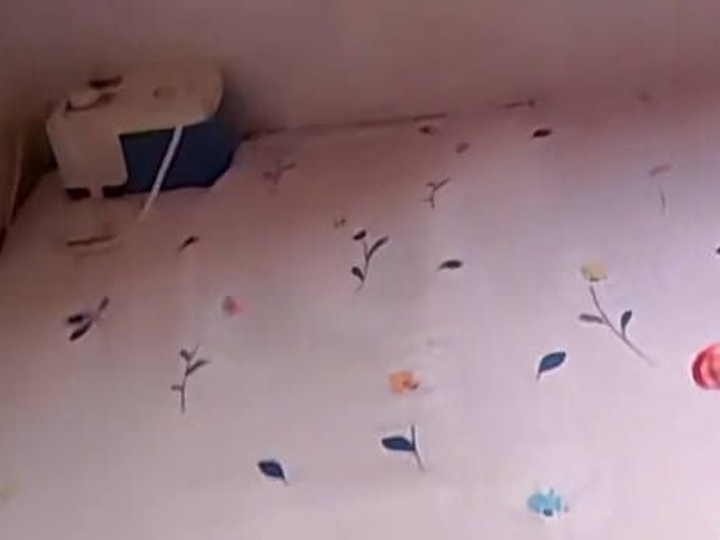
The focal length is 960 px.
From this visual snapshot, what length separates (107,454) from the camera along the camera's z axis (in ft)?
2.24

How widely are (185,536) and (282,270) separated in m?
0.28

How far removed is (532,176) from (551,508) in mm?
399

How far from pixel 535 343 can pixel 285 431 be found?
19.6 centimetres

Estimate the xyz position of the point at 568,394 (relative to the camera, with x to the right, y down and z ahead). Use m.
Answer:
(0.146, 0.087, 0.674)

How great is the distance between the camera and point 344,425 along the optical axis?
26.82 inches

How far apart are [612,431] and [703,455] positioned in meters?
0.06

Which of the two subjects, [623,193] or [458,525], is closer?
[458,525]

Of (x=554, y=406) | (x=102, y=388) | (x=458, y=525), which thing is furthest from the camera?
(x=102, y=388)

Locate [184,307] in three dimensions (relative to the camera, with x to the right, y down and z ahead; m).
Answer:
(-0.146, 0.031, 0.802)

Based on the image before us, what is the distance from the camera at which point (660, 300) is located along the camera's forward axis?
745mm

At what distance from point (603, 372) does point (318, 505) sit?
22.8cm

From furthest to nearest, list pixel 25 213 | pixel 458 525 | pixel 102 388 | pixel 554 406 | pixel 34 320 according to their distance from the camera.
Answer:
pixel 25 213 → pixel 34 320 → pixel 102 388 → pixel 554 406 → pixel 458 525

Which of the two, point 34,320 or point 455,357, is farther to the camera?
point 34,320

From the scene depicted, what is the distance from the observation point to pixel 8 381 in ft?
2.45

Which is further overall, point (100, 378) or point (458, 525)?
point (100, 378)

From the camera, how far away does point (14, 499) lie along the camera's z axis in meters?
0.65

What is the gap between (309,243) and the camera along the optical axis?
862 millimetres

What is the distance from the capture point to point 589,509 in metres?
0.59

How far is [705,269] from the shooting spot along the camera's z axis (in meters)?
0.77

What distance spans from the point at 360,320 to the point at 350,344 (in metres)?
0.03

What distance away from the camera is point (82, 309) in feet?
2.73

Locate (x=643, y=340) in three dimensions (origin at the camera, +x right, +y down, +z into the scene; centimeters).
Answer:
(21.1, 5.2, 71.3)
